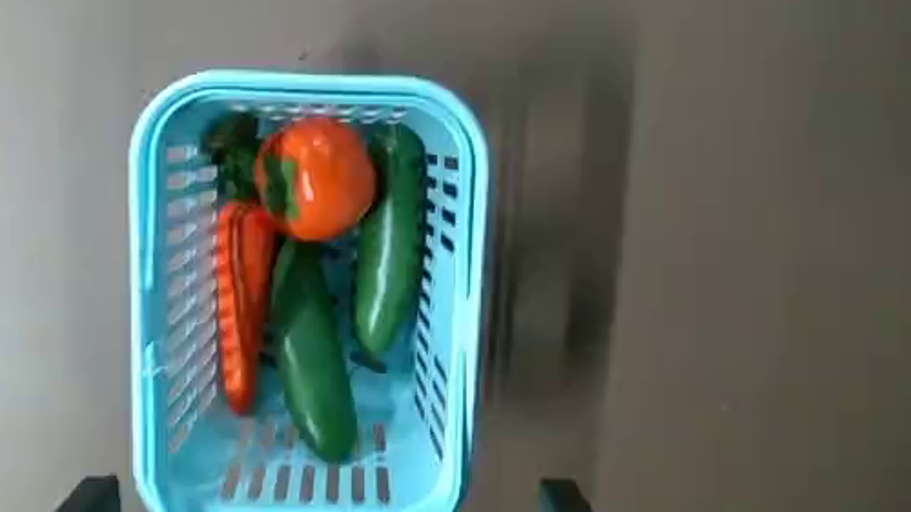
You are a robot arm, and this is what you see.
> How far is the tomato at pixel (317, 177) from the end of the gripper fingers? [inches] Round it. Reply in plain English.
The tomato at pixel (317, 177) sits 13 in from the gripper's fingertips.
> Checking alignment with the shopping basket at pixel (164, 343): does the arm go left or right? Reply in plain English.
In this image, the shopping basket at pixel (164, 343) sits on the gripper's left.
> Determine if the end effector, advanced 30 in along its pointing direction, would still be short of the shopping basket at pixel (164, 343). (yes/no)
No
